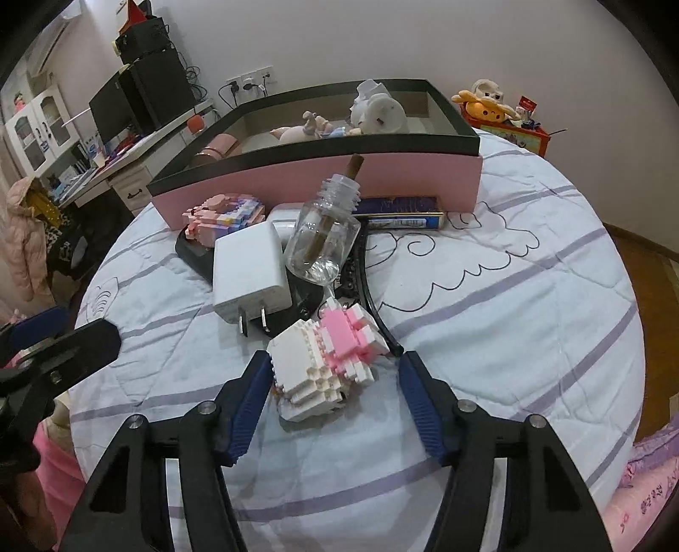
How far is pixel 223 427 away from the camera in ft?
0.22

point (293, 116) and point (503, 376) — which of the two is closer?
point (503, 376)

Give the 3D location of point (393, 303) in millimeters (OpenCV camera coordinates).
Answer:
(31, 7, 137)

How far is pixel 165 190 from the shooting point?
19.0 cm

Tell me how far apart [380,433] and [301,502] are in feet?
0.15

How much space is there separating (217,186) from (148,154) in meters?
0.94

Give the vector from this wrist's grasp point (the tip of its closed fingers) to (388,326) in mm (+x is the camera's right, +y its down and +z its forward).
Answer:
(26, -19, 0)

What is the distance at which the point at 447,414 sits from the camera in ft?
0.23

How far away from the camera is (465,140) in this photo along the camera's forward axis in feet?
0.42

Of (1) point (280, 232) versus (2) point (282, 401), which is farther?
(1) point (280, 232)

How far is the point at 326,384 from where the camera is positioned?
0.319ft

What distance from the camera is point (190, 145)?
0.23 meters

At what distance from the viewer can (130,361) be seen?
14.3cm

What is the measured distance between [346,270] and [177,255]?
153 mm

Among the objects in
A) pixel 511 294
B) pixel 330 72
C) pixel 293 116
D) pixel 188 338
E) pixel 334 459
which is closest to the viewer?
pixel 334 459

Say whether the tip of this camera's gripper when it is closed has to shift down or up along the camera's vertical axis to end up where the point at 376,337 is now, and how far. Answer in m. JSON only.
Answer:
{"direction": "up", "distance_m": 0.018}

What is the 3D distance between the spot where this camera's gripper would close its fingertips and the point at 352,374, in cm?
3.3

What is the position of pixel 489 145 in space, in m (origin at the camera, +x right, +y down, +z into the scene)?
(0.172, -0.162, 0.220)

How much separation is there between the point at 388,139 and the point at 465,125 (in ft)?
0.22

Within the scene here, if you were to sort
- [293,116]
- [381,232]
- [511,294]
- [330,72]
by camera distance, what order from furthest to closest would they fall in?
[330,72]
[293,116]
[381,232]
[511,294]

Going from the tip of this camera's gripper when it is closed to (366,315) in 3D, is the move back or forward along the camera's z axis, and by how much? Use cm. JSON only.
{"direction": "back", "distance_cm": 2.0}

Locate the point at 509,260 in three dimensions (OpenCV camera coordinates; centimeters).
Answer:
(11.0, -2.0, 13.8)

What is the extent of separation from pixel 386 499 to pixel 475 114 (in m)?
0.97

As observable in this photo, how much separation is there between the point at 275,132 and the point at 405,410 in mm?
242

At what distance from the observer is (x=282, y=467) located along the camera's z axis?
3.79 inches

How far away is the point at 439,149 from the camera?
5.43 inches

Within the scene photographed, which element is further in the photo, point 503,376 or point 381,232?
point 381,232
